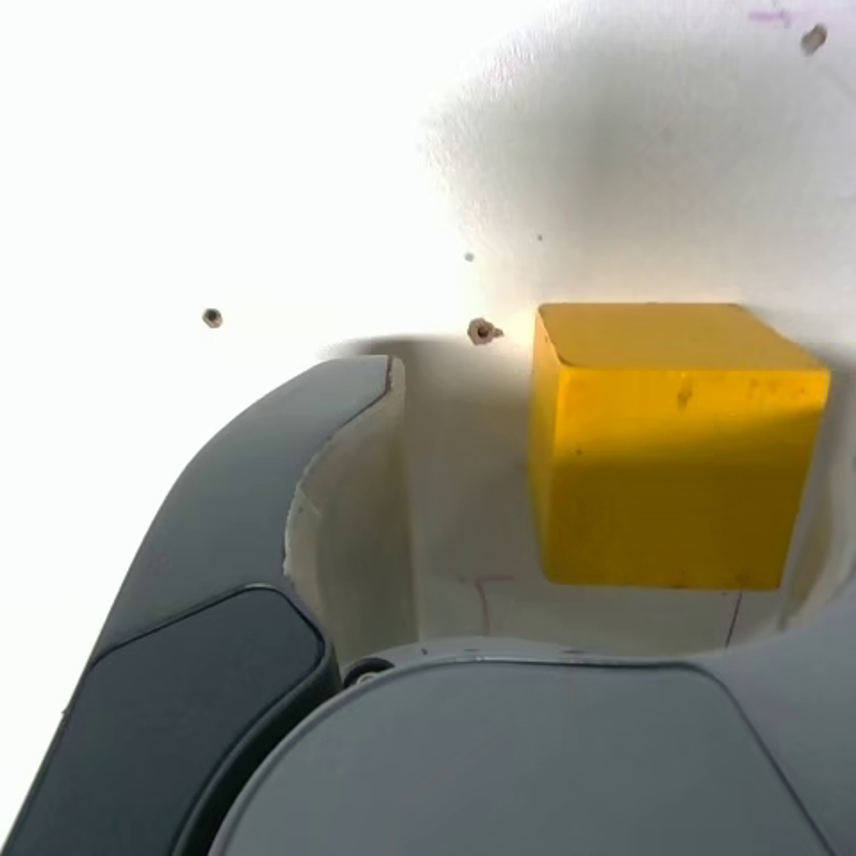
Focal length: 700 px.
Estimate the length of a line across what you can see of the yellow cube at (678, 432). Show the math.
Actual size ≈ 5.4 cm
Endpoints: (672, 587), (684, 306)
Apparent size = √((684 - 672)² + (587 - 306)²) = 281 px
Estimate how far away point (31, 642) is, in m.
0.195
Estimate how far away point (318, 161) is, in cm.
13.6
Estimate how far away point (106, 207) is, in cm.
14.4
